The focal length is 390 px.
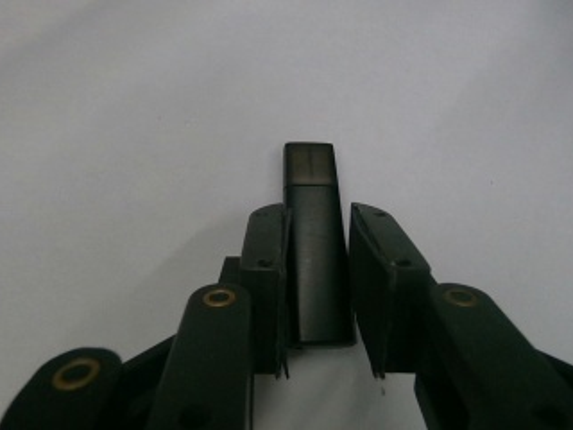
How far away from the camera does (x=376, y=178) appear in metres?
0.128

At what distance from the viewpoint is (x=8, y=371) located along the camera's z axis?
0.096 m

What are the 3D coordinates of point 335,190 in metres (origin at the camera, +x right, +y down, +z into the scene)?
(0.013, -0.007, 0.108)

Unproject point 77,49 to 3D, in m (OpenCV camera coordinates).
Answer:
(-0.076, -0.061, 0.140)

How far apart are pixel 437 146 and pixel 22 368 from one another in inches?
5.53

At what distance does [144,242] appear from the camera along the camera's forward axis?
11.3cm

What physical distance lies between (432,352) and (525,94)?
127mm

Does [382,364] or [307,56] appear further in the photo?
[307,56]

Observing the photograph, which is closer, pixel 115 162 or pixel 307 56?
pixel 115 162

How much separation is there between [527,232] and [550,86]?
2.58 inches

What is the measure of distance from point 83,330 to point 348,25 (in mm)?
143

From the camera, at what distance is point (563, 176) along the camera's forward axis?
134 mm

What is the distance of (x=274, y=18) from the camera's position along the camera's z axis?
0.154 m

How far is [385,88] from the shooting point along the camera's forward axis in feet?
0.473

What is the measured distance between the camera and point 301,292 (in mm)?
88

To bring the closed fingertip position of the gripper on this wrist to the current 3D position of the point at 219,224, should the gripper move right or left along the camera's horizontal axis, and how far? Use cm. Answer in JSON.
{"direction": "left", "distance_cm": 2.7}

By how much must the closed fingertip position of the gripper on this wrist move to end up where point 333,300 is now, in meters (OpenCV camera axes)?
(0.003, 0.011, -0.027)

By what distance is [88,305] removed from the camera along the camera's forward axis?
0.104 meters

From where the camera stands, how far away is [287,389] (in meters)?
0.100

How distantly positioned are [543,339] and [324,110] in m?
0.098

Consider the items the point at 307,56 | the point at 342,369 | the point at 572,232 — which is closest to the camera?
the point at 342,369

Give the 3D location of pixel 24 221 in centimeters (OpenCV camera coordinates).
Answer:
(-7.7, 0.2, 11.2)

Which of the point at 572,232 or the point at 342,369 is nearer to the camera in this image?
the point at 342,369

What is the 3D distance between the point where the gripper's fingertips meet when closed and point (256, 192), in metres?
0.024

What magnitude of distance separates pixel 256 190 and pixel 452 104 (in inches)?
3.15

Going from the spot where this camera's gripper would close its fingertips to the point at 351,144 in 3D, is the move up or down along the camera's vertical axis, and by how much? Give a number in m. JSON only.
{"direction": "up", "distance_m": 0.032}

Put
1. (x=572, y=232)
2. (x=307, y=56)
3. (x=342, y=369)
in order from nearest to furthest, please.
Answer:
1. (x=342, y=369)
2. (x=572, y=232)
3. (x=307, y=56)
